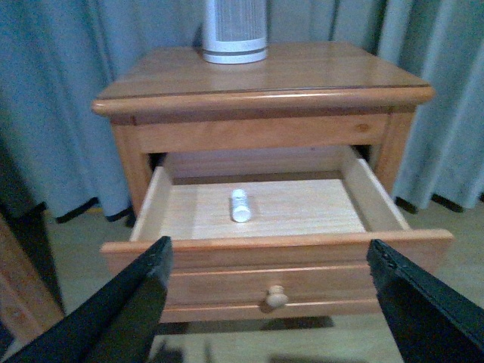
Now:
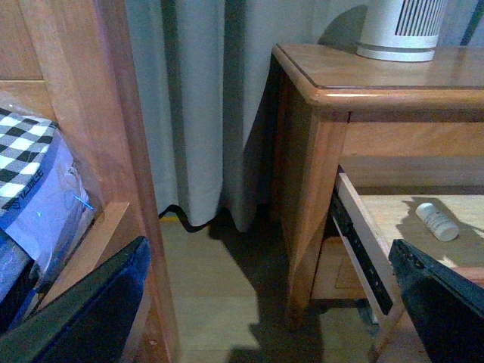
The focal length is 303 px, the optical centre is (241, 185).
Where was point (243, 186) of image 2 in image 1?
hidden
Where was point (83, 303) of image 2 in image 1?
on the gripper
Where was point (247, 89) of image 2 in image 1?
hidden
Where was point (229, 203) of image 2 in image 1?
hidden
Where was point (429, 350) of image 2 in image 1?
on the gripper
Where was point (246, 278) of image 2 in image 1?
hidden
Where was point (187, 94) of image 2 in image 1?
hidden
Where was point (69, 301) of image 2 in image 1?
on the gripper
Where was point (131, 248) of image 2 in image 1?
on the gripper
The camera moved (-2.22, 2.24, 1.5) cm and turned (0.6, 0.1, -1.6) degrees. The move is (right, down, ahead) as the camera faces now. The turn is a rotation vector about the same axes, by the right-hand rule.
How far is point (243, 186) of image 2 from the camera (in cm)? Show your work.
Match in image 1: hidden, so can't triangulate
Depth ≈ 81.0 cm
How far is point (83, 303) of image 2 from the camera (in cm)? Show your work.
Match in image 1: it moves with the camera, so can't triangulate
Depth ≈ 6.9 cm
